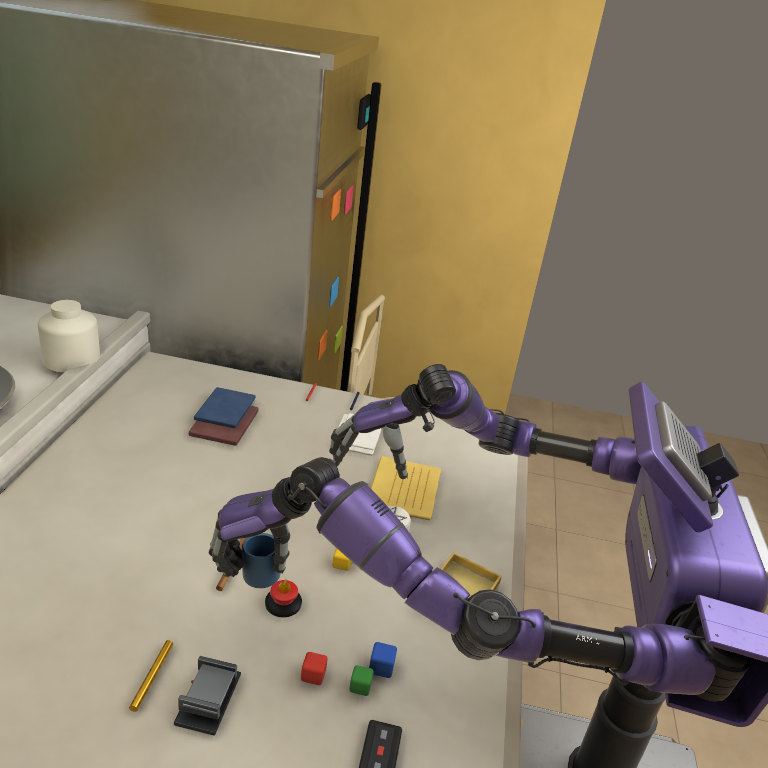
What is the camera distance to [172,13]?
2.975m

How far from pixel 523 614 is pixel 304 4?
290.0 cm

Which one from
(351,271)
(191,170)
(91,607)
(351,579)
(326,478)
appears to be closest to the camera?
(326,478)

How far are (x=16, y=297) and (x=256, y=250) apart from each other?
1170mm

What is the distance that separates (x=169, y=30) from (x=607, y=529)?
304.1 cm

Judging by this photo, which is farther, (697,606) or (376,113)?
(376,113)

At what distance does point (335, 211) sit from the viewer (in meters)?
2.919

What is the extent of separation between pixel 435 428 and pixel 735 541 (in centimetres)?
131.5

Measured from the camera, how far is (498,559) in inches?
88.21

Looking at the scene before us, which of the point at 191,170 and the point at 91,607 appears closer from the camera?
the point at 91,607

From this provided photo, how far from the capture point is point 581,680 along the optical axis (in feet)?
9.753

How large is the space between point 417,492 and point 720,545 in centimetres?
102.9

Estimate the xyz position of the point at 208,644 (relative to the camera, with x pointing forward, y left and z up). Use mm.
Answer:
(1851, 446, -661)

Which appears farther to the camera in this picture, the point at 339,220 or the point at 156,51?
the point at 339,220

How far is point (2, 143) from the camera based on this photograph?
2.866 meters

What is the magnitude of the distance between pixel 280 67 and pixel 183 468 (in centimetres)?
142.0

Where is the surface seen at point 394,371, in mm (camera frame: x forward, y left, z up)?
(4115, -59, 71)

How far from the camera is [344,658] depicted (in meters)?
1.863

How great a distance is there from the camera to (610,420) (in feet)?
15.595

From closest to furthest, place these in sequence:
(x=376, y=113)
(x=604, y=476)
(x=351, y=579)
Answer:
(x=351, y=579) → (x=376, y=113) → (x=604, y=476)

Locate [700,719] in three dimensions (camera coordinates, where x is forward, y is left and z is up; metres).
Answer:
(2.881, -1.251, -1.326)

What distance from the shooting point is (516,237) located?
361.4 cm

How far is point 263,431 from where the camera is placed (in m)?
2.667
